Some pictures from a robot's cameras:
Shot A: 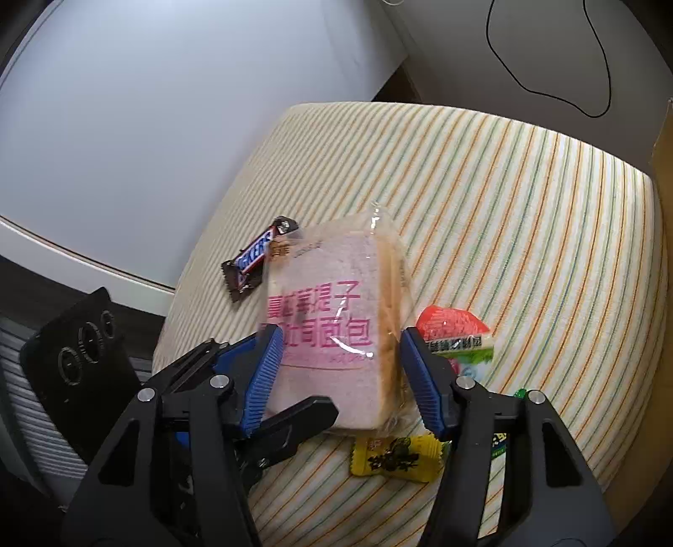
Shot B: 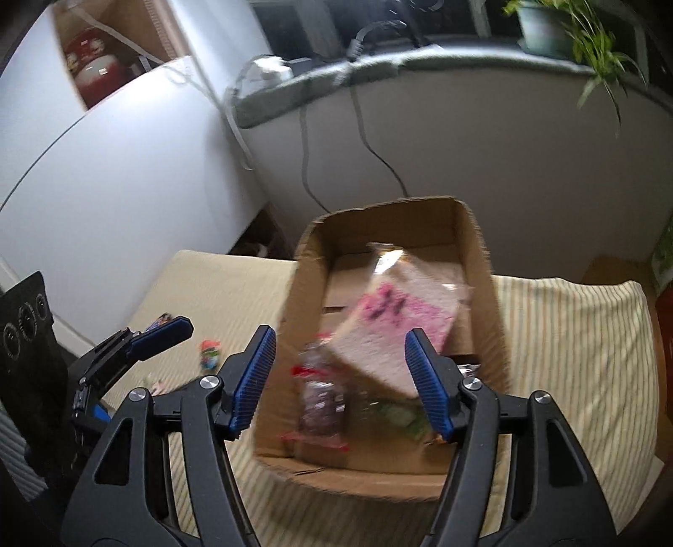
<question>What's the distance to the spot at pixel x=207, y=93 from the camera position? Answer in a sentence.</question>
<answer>The spot at pixel x=207, y=93 sits about 0.496 meters away.</answer>
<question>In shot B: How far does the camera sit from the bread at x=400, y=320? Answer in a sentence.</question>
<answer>The depth is 0.186 meters.</answer>
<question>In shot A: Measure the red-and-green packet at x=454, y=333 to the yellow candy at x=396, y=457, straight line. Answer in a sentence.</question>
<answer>That's roughly 0.072 meters.</answer>
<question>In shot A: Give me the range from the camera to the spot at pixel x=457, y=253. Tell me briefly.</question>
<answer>About 0.129 meters.</answer>
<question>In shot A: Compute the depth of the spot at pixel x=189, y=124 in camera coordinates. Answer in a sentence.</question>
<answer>It's 0.239 meters away.</answer>
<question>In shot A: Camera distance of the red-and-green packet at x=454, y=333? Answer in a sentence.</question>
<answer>The red-and-green packet at x=454, y=333 sits about 0.104 meters away.</answer>
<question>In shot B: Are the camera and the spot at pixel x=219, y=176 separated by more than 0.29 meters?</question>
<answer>yes</answer>
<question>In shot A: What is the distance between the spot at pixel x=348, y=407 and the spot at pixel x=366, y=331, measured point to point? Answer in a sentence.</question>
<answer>It's about 0.036 meters.</answer>
